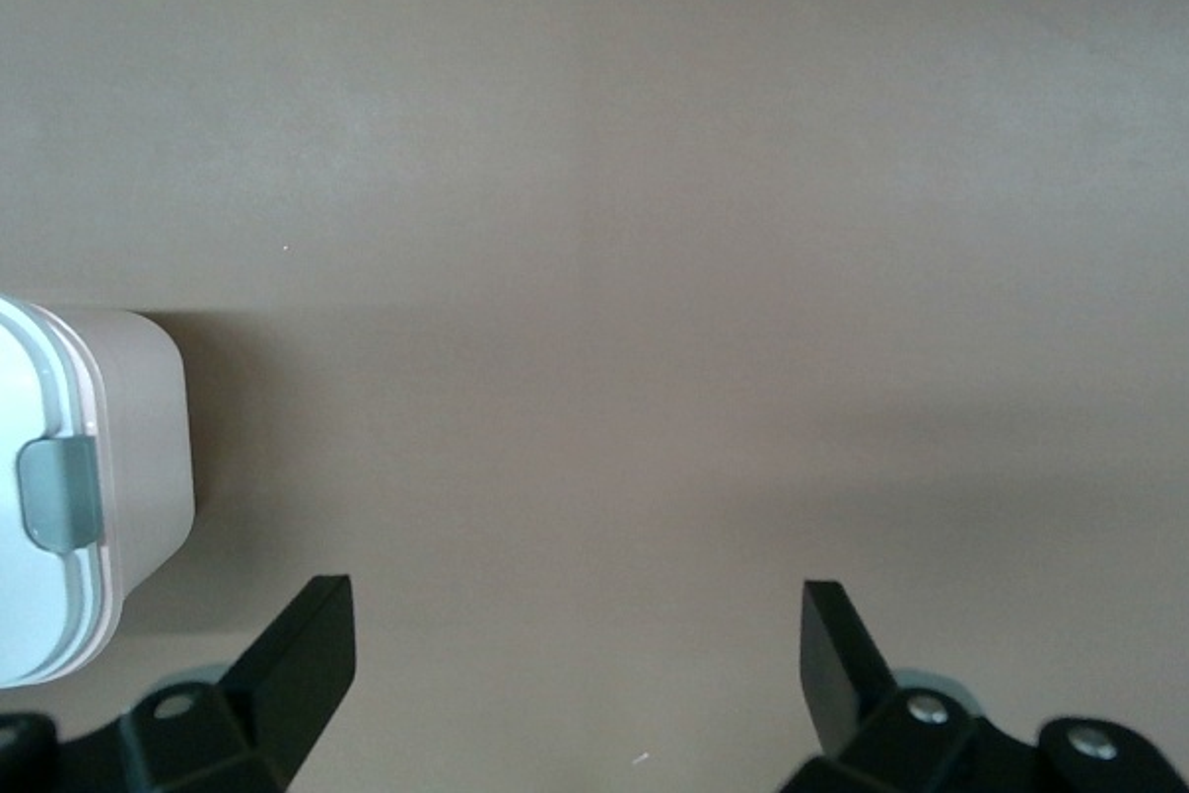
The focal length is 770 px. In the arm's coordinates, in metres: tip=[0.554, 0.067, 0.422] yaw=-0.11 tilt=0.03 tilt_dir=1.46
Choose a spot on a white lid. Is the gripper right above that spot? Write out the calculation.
White lid: at (50, 496)
Where the gripper would land: (616, 355)
Offset right in the image ≈ -0.314 m
Offset up in the image ≈ -0.055 m
Image right, in the arm's axes = (cos(yaw), sin(yaw)) = (cos(-0.11), sin(-0.11)) = (0.994, -0.110)
Image up, in the arm's axes = (-sin(yaw), cos(yaw)) = (0.110, 0.994)
Move = offset right × image right + offset up × image up = -0.314 × (0.994, -0.110) + (-0.055) × (0.110, 0.994) = (-0.318, -0.020) m
Target = tip + move = (0.554, 0.067) + (-0.318, -0.020) = (0.236, 0.047) m
Length of the move = √((-0.318)² + (-0.020)²) = 0.319 m
Lined up (within 0.02 m)? 0.319 ≥ 0.02, so no
